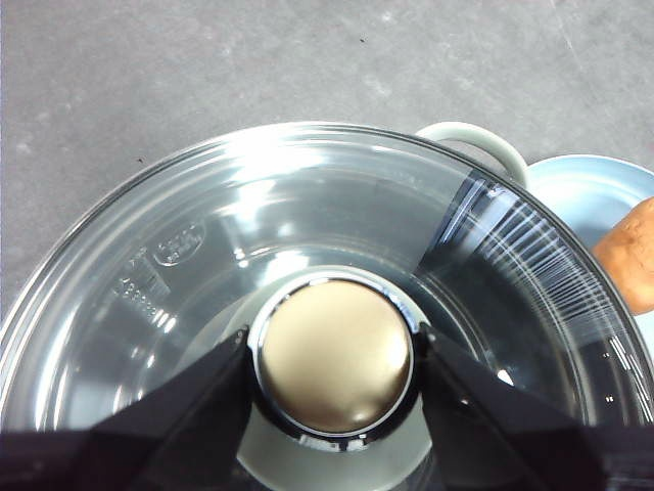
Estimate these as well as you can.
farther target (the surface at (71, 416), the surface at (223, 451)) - The surface at (71, 416)
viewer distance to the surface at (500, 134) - 39.7 cm
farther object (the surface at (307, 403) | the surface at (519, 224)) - The surface at (519, 224)
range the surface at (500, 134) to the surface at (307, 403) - 35.4 cm
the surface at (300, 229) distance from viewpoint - 22.4 cm
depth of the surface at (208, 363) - 10.5 cm
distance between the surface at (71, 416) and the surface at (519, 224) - 19.4 cm
